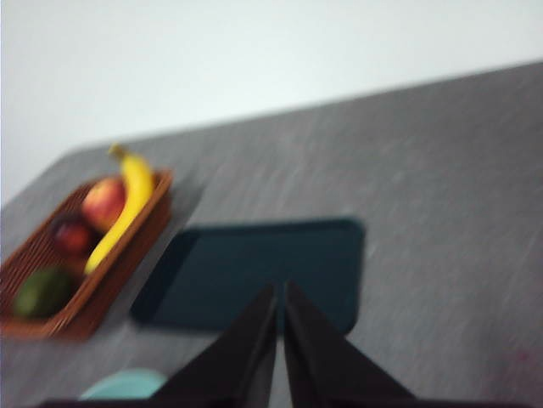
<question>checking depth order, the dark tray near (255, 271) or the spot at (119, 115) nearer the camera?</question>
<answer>The dark tray near (255, 271).</answer>
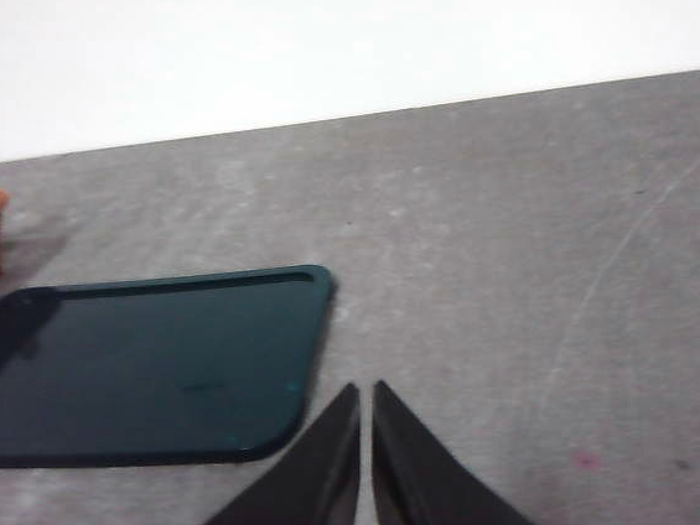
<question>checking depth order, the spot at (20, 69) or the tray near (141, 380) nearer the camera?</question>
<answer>The tray near (141, 380).</answer>
